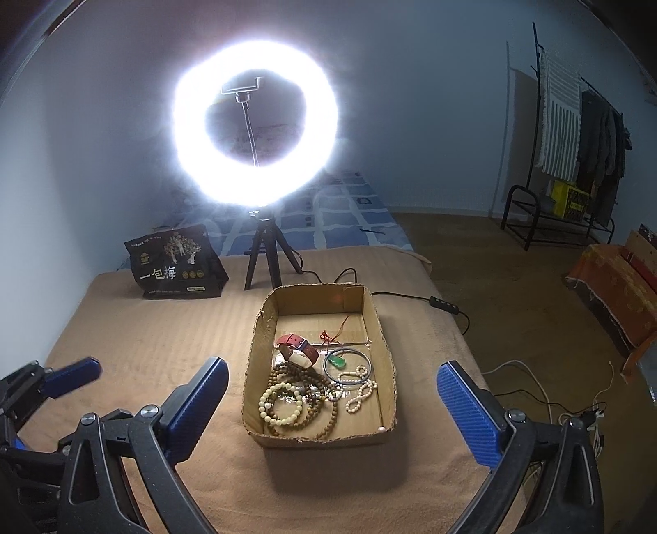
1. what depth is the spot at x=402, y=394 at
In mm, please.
326 mm
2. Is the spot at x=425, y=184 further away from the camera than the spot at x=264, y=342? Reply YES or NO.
YES
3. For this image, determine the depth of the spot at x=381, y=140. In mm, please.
1455 mm
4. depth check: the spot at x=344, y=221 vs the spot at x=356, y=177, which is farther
the spot at x=356, y=177
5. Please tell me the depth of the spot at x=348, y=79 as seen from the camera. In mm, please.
1195 mm
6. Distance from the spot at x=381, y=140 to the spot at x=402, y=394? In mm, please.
1604 mm
